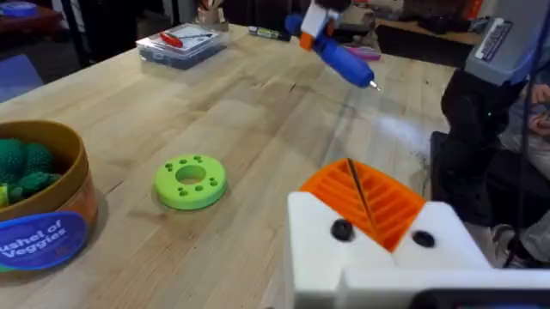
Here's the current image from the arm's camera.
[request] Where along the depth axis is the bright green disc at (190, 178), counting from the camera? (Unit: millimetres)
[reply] Approx. 409 millimetres.
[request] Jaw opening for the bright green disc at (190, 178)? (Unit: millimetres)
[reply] Approx. 85 millimetres.
